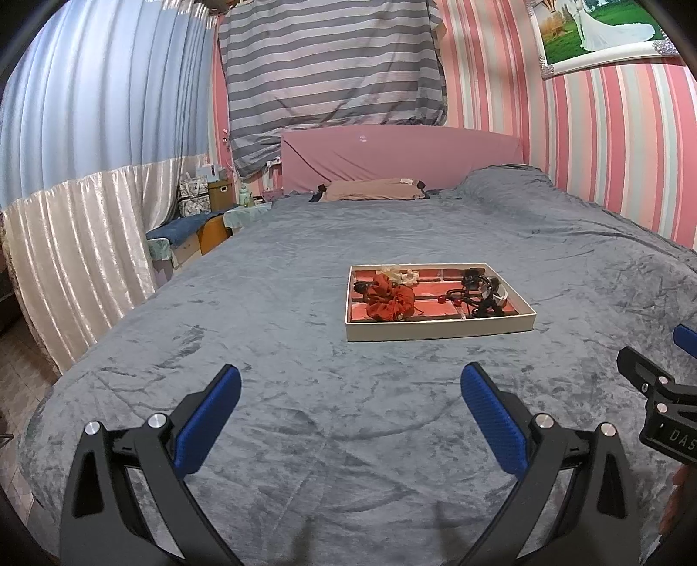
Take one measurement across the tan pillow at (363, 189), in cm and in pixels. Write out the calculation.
True span ≈ 69.1 cm
Edge pixels: (325, 190), (422, 188)
Span in the image = √((422 - 325)² + (190 - 188)²) = 97 px
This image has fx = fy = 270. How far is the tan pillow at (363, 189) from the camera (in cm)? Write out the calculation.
Distance from the camera = focal length · true span / span in the image = 270 · 69.1 / 97 = 192.3 cm
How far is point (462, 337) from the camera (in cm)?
40.1
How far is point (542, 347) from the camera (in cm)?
35.3
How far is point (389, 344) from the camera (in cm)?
40.2
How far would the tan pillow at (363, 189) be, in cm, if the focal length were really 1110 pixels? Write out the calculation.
Distance from the camera = focal length · true span / span in the image = 1110 · 69.1 / 97 = 790.7 cm
